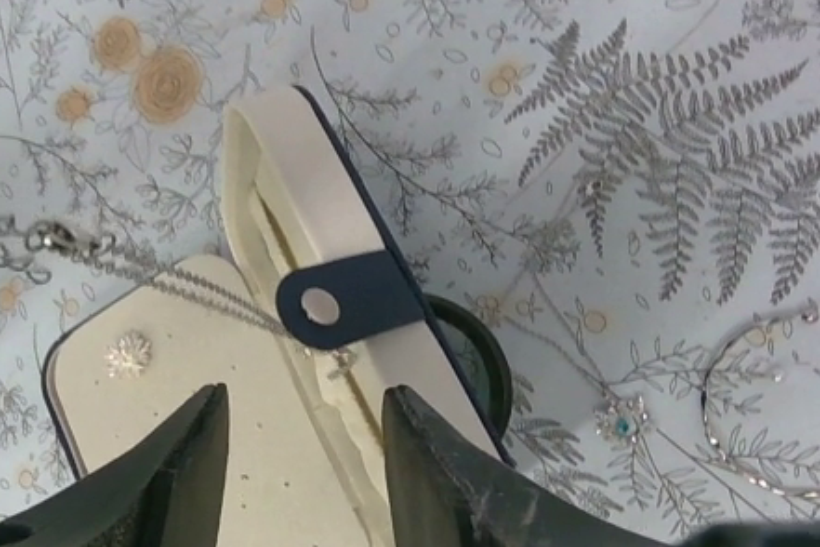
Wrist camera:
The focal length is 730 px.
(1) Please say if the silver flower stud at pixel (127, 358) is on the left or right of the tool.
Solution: left
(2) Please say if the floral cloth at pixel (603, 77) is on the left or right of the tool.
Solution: right
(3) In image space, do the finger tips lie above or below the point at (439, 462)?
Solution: above
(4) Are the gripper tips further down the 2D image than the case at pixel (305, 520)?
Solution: no
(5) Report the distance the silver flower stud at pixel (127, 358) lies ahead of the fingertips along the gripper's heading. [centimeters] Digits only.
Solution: 10.3
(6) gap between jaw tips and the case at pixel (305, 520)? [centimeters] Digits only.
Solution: 14.4
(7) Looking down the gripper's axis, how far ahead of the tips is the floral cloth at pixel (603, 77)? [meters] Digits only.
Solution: 0.180
